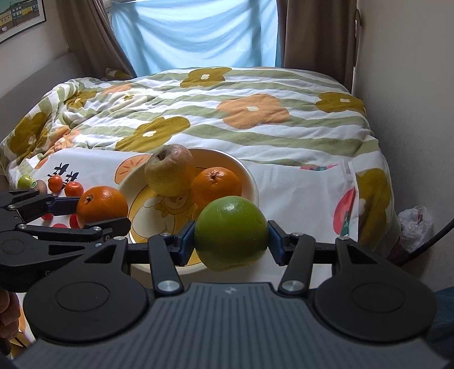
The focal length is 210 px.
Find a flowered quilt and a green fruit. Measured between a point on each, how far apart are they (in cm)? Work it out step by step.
Flowered quilt: pixel (286, 117), depth ≈ 75.9 cm
Green fruit: pixel (230, 232), depth ≈ 11.3 cm
Difference in the image plane ≈ 33.2 cm
Depth difference = 75.9 - 11.3 = 64.6 cm
Distance = sqrt(difference in the image plane^2 + depth difference^2) = sqrt(33.2^2 + 64.6^2) = 72.6 cm
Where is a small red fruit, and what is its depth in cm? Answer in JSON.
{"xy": [54, 182], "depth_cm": 32.1}
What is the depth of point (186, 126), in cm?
75.7
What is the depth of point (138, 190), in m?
0.30
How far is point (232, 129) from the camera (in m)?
0.72
